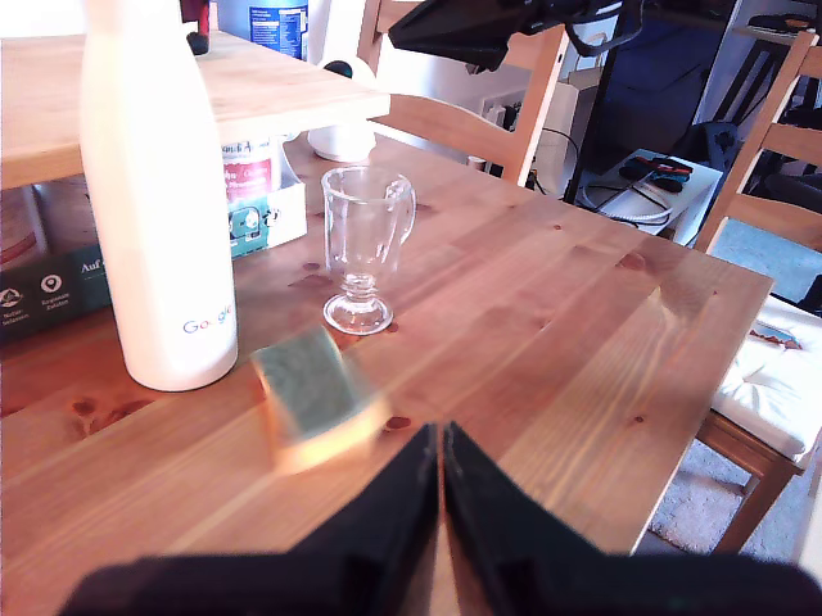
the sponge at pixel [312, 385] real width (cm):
7.3
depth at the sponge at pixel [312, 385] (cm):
36.4
